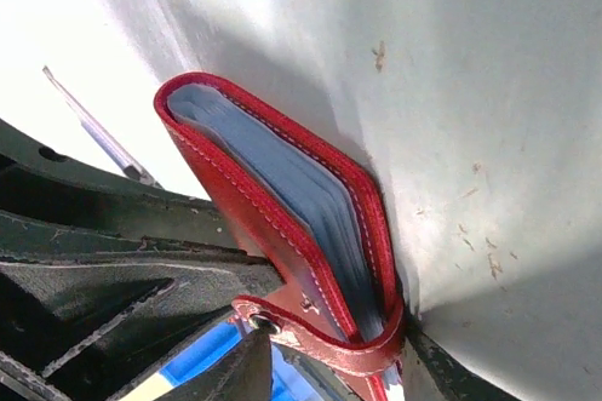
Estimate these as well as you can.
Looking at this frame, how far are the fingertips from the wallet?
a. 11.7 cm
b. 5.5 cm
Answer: b.
